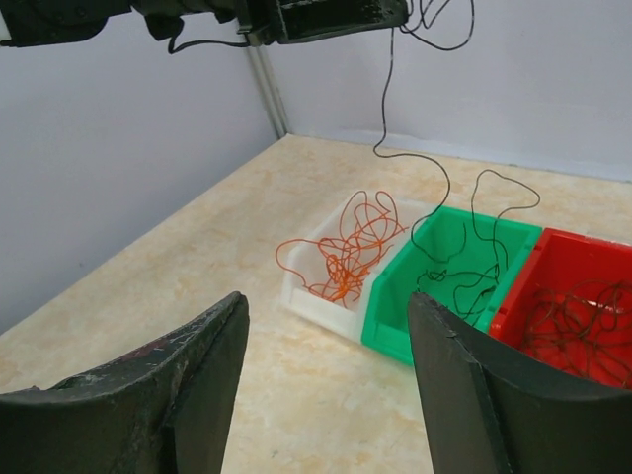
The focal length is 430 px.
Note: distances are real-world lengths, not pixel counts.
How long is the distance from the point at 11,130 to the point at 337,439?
25.65 inches

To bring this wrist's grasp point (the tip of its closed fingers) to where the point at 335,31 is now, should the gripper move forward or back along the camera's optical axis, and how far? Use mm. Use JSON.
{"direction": "forward", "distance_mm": 139}

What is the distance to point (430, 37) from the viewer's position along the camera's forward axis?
658 mm

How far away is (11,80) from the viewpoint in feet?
2.140

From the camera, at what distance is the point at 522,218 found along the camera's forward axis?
0.556m

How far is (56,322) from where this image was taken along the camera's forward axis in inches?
25.98

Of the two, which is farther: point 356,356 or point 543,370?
point 356,356

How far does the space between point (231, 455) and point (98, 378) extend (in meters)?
0.385

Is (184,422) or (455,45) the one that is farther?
(455,45)

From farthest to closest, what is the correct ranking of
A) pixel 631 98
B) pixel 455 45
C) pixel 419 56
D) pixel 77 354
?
1. pixel 419 56
2. pixel 455 45
3. pixel 77 354
4. pixel 631 98

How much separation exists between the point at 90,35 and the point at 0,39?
51mm

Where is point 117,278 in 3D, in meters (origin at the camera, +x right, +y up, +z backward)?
(-0.322, -0.068, -0.711)

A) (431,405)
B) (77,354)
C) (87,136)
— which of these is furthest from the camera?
(87,136)

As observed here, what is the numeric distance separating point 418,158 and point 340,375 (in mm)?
445

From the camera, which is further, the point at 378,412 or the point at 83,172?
the point at 83,172

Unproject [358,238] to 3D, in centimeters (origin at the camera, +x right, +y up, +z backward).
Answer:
(5.7, -0.2, -55.2)

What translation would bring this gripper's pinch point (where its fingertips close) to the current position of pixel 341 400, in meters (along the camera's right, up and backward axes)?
(0.021, -0.142, -0.275)

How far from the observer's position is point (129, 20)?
0.745m

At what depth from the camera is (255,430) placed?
1.396 feet

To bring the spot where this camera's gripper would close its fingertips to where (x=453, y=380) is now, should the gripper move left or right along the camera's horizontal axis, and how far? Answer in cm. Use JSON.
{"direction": "right", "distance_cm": 2.6}

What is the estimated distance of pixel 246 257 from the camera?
2.161 feet

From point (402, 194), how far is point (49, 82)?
579 millimetres

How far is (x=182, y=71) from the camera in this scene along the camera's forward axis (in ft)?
2.732

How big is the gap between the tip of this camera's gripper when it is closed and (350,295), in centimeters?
37.6

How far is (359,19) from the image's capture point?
0.916ft

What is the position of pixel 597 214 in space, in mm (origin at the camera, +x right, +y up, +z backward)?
(361, 29, -522)

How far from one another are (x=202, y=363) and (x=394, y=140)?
776 mm
